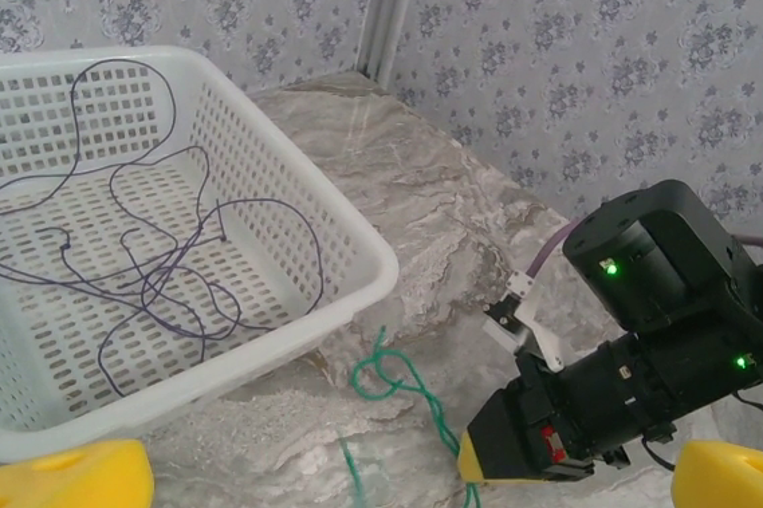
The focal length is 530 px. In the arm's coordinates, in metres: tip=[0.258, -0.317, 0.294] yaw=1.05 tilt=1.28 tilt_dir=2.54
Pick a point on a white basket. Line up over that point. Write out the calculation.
White basket: at (40, 396)
Going straight down, the gripper lands: below the image
Error right in the image ≈ -0.185 m
Error up in the image ≈ 0.150 m
Image right, in the arm's axes = (cos(yaw), sin(yaw)) = (cos(1.05), sin(1.05)) = (0.498, 0.867)
Image up, in the arm's axes = (-sin(yaw), cos(yaw)) = (-0.867, 0.498)
Move = error right * image right + error up * image up = -0.185 * (0.498, 0.867) + 0.150 * (-0.867, 0.498) = (-0.222, -0.086) m
Target = tip + move = (0.258, -0.317) + (-0.222, -0.086) = (0.036, -0.403) m
Distance to move = sqrt((-0.222)^2 + (-0.086)^2) = 0.238 m
Lined up to begin with (within 0.02 m)? 0.238 >= 0.02, so no
